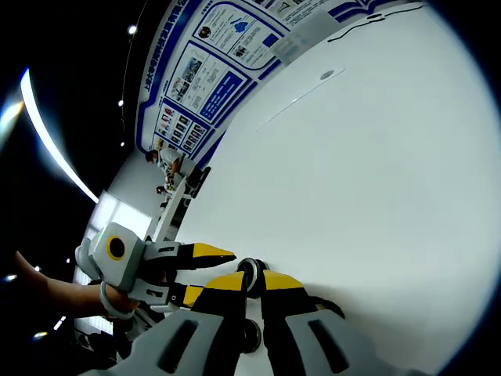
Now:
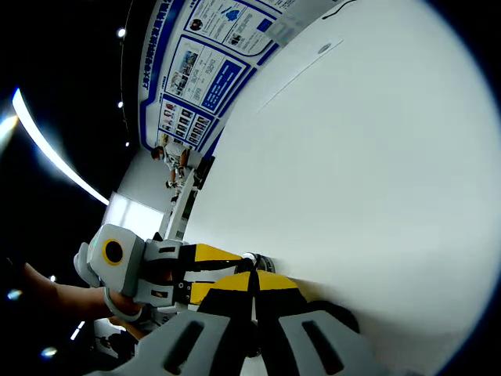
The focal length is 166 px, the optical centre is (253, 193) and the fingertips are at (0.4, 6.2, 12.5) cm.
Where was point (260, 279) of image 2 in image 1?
[266, 278]
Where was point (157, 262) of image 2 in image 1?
[156, 260]
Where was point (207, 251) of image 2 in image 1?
[206, 250]
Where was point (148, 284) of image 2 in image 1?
[144, 283]
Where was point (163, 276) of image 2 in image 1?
[159, 277]
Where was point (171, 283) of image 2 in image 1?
[165, 285]
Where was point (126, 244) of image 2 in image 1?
[128, 242]
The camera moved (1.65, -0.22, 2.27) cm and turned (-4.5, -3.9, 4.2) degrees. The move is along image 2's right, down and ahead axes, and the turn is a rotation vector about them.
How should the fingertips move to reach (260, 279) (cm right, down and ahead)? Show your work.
Same point in image 1: (266, 278)
Lens distortion: small
Corrected for the turn = (266, 278) rotated by (4.5, 3.9, -4.2) degrees = (282, 261)
Parallax in x = 282 - 260 = 22 px
Pixels from centre = 282 - 253 = 29 px
Depth = (focal length × move right - pixels from centre × move ahead) / parallax = (166 × 1.65 - 29 × 2.27) / 22 = (273.9 - 65.83) / 22 = 208.07 / 22 = 9.5 cm
Right of the camera ≈ 0.4 cm
Down from the camera ≈ 5.4 cm
From the fingertips = (right, down, depth) - fingertips = (0.4, 5.4, 9.5) - (0.4, 6.2, 12.5) = (0.0, -0.8, -3.0) cm
Would the fingertips close on that exact spot? maybe
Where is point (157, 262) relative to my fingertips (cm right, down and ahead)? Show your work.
Same point in image 1: (156, 260)
Lens distortion: too large to triangulate
Estimated depth ≈ 15.6 cm
Right of the camera ≈ -11.0 cm
Down from the camera ≈ 7.9 cm
From the fingertips = (right, down, depth) - fingertips = (-11.0, 7.9, 15.6) - (0.4, 6.2, 12.5) = (-11.4, 1.7, 3.1) cm
Would the fingertips close on that exact spot? no
